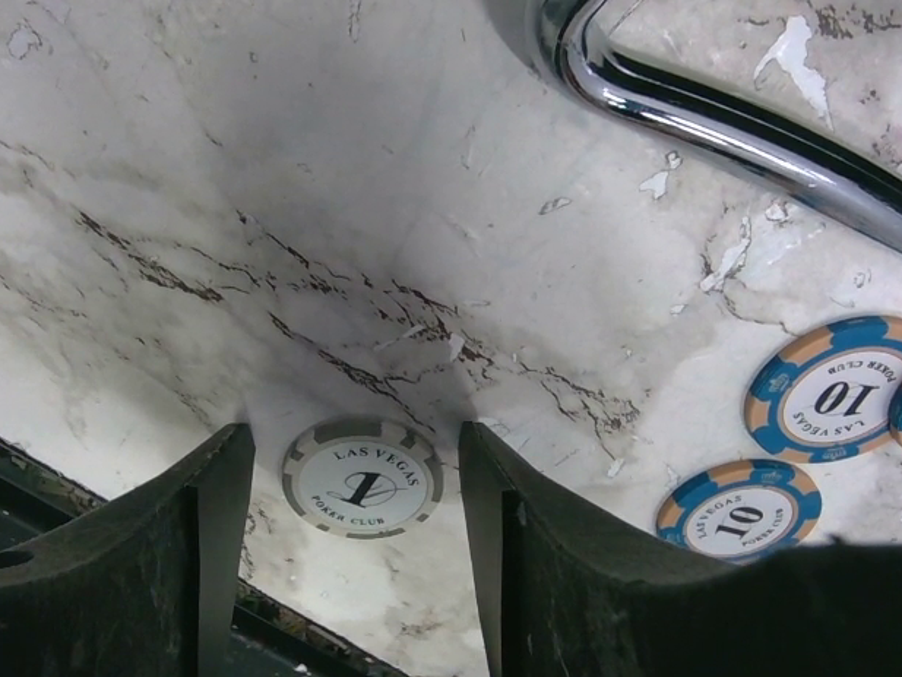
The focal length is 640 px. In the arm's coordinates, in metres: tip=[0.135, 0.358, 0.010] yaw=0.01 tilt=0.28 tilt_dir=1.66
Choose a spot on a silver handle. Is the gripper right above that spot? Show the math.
Silver handle: at (753, 139)
Going straight down, the gripper lands at: (358, 434)
Error right in the image ≈ 0.066 m
Error up in the image ≈ 0.070 m
Image right, in the arm's axes = (cos(yaw), sin(yaw)) = (cos(0.01), sin(0.01)) = (1.000, 0.010)
Image up, in the arm's axes = (-sin(yaw), cos(yaw)) = (-0.010, 1.000)
Move = error right * image right + error up * image up = 0.066 * (1.000, 0.010) + 0.070 * (-0.010, 1.000) = (0.065, 0.071) m
Target = tip + move = (0.135, 0.358) + (0.065, 0.071) = (0.200, 0.429) m
Distance to move = sqrt(0.065^2 + 0.071^2) = 0.096 m
Lined up (within 0.02 m)? 0.096 >= 0.02, so no
